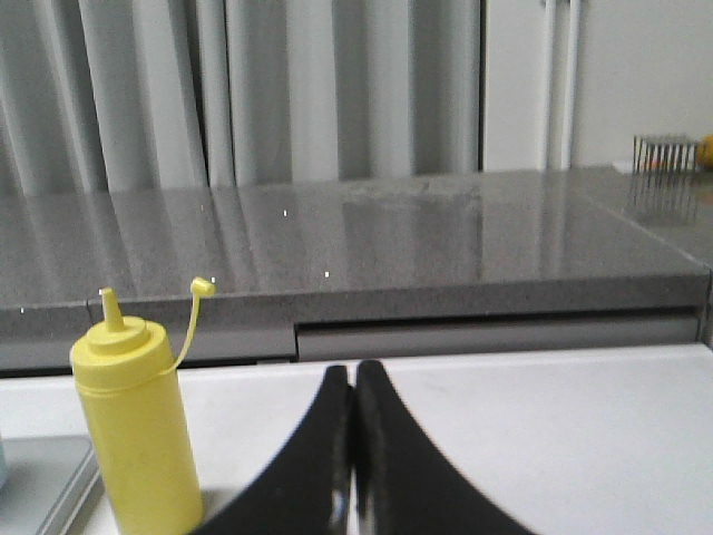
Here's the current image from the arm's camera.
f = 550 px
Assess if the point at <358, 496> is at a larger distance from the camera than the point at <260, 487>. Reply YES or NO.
YES
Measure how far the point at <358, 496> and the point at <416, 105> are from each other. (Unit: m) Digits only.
1.110
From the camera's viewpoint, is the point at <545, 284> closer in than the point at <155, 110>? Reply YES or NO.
YES
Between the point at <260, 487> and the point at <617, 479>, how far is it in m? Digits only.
0.454
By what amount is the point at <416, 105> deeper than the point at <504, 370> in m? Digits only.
0.547
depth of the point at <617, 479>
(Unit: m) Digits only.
0.440
